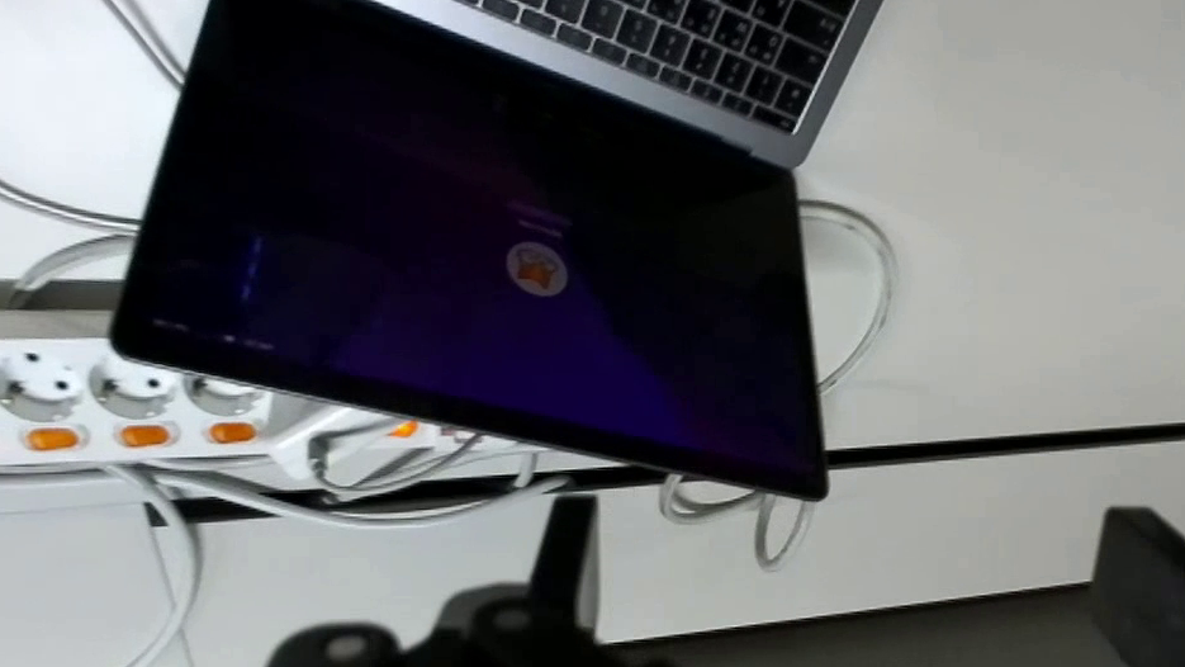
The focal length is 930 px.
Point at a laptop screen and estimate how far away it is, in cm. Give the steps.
Position in the image: (484, 249)
Endpoints: (162, 157), (807, 293)
Size in the image = sqrt((807 - 162)^2 + (293 - 157)^2) = 659 px
Physical size ≈ 30.2 cm
Depth = focal length * physical size / size in the image = 930 * 30.2 / 659 = 42.6 cm
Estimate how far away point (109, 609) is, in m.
0.59
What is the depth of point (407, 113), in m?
0.42
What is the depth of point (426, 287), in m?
0.39
